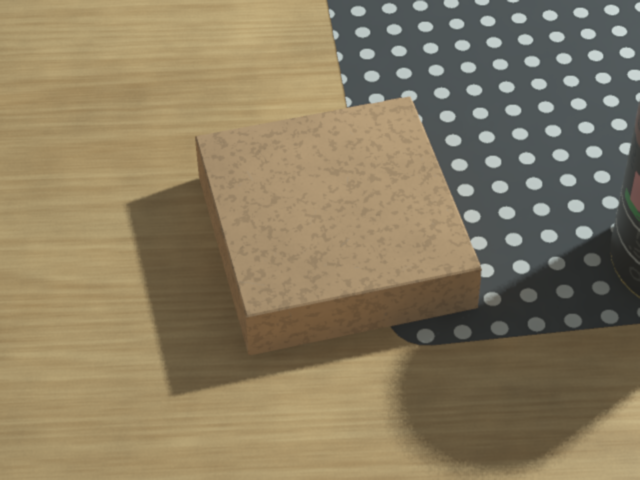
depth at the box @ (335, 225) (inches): 29.3
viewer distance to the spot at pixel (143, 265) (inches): 30.3
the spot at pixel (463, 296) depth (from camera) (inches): 29.1
